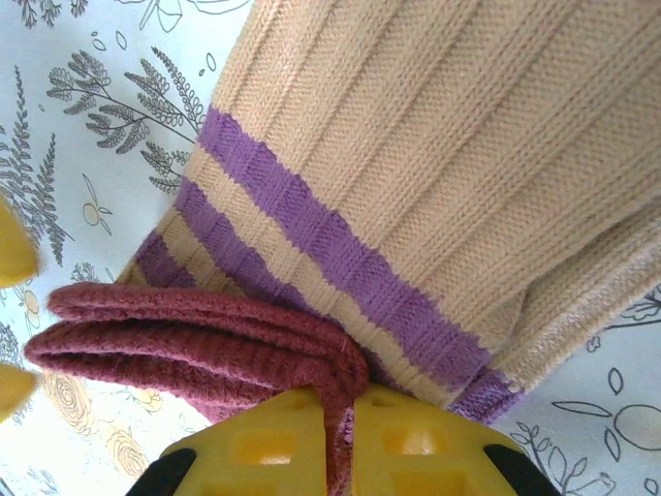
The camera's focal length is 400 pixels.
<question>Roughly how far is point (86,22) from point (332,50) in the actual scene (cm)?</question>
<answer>9.1</answer>
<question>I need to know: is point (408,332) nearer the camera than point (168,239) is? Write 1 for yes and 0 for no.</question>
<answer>1</answer>
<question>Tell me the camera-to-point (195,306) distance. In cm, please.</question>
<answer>8.4</answer>
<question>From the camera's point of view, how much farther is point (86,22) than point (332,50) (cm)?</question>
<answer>4.5</answer>
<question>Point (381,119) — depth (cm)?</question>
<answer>7.1</answer>
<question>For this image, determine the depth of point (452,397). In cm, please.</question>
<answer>7.5</answer>
